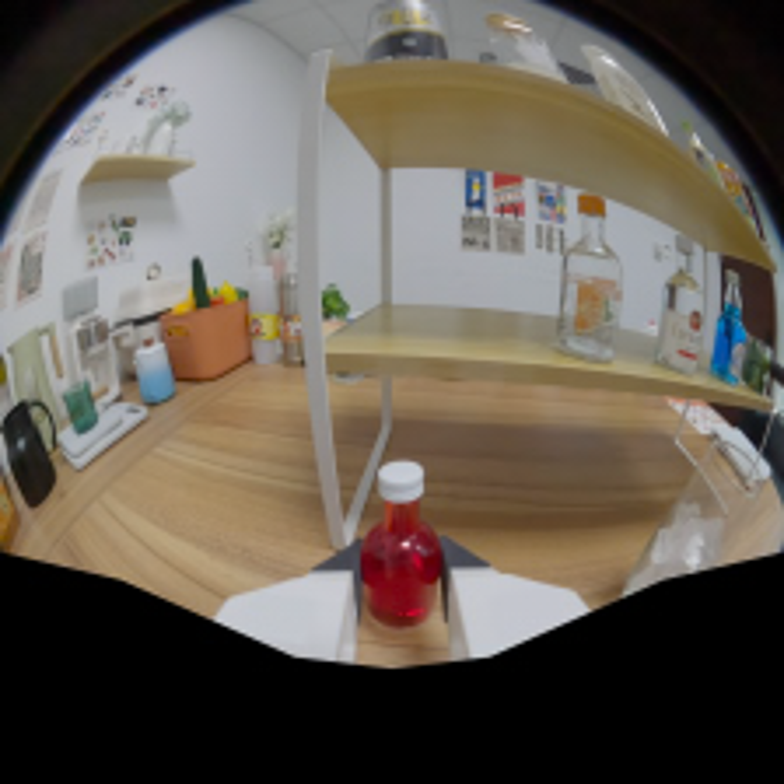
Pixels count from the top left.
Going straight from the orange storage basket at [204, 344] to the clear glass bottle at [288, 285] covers 20.6 cm.
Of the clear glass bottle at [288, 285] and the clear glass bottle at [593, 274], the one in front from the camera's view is the clear glass bottle at [593, 274].
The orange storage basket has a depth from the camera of 51.5 cm.
